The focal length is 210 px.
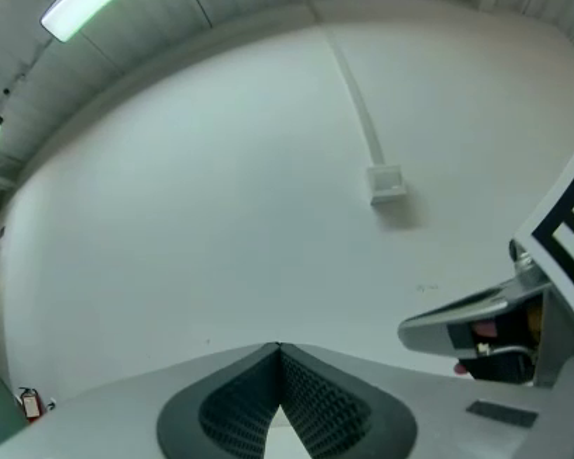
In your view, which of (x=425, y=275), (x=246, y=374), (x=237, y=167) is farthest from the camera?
(x=237, y=167)

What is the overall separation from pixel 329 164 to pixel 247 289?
40.3 centimetres

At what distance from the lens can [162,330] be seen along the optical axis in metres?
0.560

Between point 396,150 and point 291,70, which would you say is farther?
point 291,70

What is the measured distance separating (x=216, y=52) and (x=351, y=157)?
87.6cm

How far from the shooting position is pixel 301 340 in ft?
1.566

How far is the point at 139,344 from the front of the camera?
1.855 feet

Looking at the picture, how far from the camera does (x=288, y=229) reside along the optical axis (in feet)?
1.804

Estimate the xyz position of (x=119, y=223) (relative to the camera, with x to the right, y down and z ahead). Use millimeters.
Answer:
(-652, -28, 700)

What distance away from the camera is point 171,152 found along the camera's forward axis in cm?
71.6

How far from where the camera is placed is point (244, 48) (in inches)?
31.20

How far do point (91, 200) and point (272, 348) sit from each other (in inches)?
46.05

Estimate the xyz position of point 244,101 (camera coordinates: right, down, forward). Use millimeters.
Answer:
(-149, -462, 695)

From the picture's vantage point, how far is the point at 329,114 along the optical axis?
608 millimetres

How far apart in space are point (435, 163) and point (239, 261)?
60.5cm

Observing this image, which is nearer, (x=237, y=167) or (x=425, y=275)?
(x=425, y=275)

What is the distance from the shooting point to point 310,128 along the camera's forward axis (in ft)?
1.997

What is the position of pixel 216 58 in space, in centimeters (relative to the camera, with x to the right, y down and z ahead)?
(-32.1, -80.6, 81.7)

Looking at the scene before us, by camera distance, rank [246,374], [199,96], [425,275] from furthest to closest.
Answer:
1. [199,96]
2. [425,275]
3. [246,374]

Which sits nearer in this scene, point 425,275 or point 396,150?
point 425,275

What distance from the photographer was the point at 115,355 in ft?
1.891

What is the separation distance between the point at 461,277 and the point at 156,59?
1765 mm

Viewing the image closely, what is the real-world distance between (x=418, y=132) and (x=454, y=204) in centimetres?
23.0
